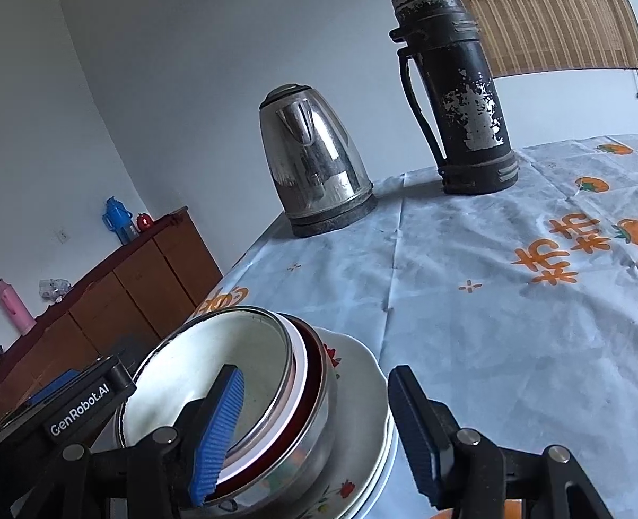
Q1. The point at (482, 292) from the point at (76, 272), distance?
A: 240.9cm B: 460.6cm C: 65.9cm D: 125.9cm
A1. A

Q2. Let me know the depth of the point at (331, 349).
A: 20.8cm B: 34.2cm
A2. A

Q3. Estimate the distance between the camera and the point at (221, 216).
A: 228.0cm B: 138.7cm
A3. A

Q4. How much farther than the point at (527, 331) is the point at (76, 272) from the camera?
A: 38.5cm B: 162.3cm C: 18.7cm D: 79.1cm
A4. B

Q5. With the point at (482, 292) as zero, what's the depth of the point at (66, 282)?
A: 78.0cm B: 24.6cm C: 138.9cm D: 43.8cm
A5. C

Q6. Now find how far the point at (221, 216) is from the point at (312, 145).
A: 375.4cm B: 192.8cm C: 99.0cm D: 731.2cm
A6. B

